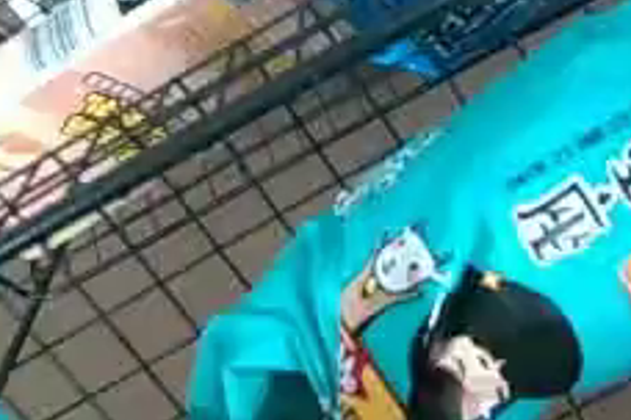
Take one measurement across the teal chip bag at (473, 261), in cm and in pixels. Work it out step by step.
True span: about 4.2 cm
Edge pixels: (398, 153), (565, 391)
Span in pixels = sqrt((565 - 398)^2 + (391 - 153)^2) = 291 px
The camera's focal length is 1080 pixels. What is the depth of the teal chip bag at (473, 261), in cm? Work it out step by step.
Distance = focal length * true span / span in pixels = 1080 * 4.2 / 291 = 15.6 cm
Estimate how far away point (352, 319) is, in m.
0.15
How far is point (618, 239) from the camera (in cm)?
14.8
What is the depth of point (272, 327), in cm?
15.5
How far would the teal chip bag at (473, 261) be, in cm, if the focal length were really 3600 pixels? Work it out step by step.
Distance = focal length * true span / span in pixels = 3600 * 4.2 / 291 = 52.0 cm
